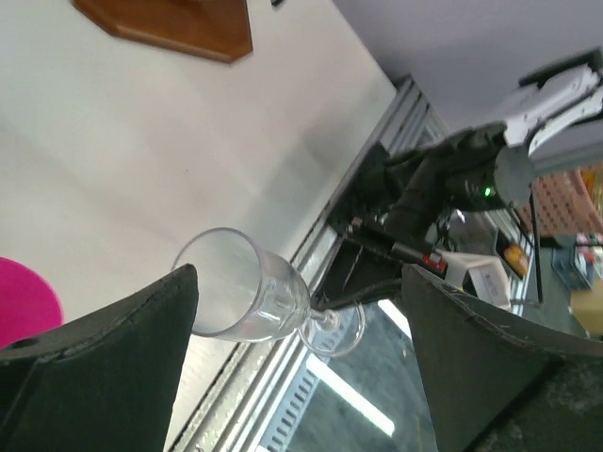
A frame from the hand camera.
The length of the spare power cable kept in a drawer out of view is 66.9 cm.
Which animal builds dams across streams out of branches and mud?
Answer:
The beaver
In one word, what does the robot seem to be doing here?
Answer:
Grasping
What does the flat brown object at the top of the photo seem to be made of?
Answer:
It seems to be made of wood.
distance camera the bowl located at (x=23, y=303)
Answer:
approx. 207 millimetres
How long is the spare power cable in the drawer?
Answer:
66.9 cm
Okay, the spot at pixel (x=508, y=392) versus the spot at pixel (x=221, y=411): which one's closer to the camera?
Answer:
the spot at pixel (x=508, y=392)
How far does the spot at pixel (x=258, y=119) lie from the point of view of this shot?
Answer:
approx. 514 millimetres
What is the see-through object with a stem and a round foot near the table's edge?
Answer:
It looks like a wine glass.
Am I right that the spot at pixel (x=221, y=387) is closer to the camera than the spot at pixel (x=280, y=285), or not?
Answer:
no
